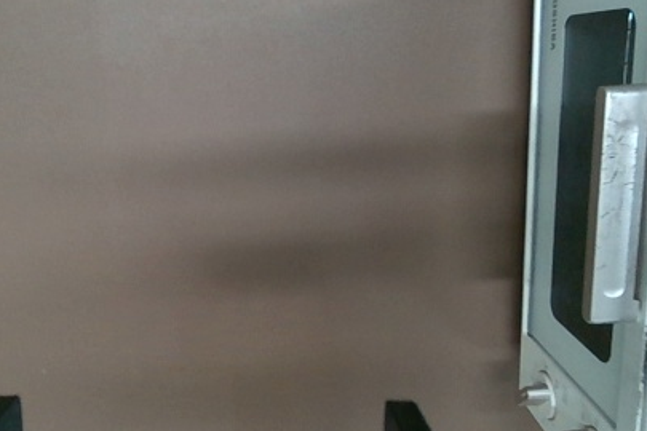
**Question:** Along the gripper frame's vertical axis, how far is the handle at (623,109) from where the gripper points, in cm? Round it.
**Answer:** up by 7 cm

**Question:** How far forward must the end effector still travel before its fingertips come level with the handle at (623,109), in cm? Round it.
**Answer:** approximately 18 cm

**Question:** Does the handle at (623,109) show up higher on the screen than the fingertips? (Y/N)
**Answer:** Y

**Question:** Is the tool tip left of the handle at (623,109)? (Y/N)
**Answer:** Y

